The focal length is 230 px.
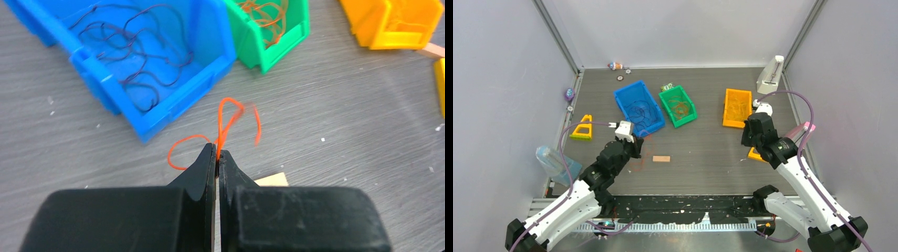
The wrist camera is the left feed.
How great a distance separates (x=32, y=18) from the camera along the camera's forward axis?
25.7 cm

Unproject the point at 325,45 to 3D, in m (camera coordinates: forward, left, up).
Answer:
(0.406, -0.186, 0.146)

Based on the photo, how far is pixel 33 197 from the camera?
23.6cm

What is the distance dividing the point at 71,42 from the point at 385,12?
438 mm

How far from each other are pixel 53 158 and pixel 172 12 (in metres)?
0.226

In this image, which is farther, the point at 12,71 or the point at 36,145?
the point at 12,71

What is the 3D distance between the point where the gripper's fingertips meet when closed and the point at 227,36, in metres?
0.166

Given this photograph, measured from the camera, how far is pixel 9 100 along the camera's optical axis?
10.48 inches

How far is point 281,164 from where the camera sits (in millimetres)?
305

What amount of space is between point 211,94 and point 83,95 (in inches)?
6.54

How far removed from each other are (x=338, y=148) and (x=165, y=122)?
0.250 m

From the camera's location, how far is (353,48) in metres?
0.418

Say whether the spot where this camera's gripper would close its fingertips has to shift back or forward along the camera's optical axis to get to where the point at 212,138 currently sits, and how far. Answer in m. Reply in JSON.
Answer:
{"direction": "forward", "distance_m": 0.150}

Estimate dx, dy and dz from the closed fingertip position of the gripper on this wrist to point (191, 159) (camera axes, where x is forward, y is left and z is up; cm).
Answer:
(13.4, 3.5, -2.3)

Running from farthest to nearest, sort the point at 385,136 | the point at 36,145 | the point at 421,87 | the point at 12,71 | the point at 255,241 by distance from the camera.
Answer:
the point at 421,87 > the point at 385,136 > the point at 12,71 > the point at 36,145 > the point at 255,241

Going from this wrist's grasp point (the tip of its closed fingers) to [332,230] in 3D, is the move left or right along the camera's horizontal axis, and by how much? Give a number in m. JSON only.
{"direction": "right", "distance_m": 0.018}

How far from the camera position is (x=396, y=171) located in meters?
0.338

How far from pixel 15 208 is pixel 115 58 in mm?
204

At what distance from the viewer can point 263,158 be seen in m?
0.303

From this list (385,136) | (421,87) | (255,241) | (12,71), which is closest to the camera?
(255,241)

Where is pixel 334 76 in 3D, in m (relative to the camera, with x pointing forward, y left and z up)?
(0.383, -0.191, 0.085)

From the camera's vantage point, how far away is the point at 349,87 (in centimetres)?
38.1

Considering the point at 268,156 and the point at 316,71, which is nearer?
the point at 268,156

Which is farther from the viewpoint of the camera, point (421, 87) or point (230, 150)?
point (421, 87)

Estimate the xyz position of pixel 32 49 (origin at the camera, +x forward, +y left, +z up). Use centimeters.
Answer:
(29.5, 25.0, 10.1)

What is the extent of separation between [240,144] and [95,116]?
0.612 feet

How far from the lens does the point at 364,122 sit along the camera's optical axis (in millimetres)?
360
